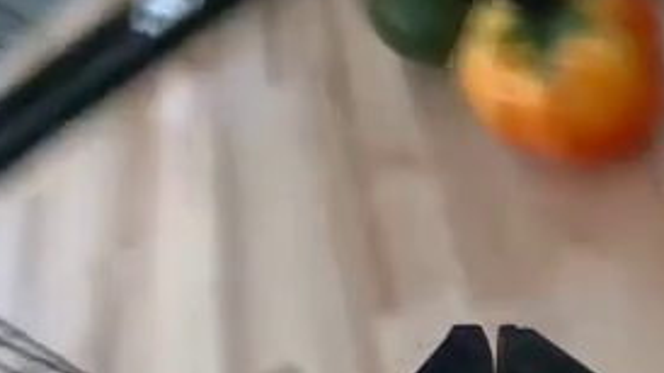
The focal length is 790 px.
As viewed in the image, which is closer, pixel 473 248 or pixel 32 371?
pixel 473 248

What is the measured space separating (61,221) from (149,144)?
0.267 feet

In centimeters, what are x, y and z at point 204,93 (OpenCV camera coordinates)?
(-8.0, -5.9, 51.9)

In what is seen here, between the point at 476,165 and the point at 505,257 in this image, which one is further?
the point at 476,165

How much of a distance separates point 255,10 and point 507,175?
258mm

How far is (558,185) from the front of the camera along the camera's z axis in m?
0.316

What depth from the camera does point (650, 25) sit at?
0.921 ft

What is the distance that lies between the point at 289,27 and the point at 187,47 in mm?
97

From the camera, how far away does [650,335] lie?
0.857 ft

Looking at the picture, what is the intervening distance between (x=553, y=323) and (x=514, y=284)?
2.5 cm

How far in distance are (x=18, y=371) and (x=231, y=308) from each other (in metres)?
0.166

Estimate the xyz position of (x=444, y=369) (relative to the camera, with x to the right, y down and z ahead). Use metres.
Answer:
(0.013, 0.021, 0.088)

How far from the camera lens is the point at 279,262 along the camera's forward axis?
0.395m

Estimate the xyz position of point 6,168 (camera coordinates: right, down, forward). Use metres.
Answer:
(-0.250, -0.013, 0.639)

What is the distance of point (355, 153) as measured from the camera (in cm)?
40.3

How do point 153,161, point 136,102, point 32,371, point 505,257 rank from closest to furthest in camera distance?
point 505,257 → point 32,371 → point 153,161 → point 136,102

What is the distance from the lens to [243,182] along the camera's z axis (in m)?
0.447

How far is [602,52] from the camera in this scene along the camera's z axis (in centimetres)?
27.0

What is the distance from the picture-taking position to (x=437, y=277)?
331mm

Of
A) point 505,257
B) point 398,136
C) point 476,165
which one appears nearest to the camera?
point 505,257

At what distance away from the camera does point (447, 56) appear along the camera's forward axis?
1.244 ft

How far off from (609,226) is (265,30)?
290 millimetres

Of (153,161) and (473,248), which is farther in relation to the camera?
(153,161)
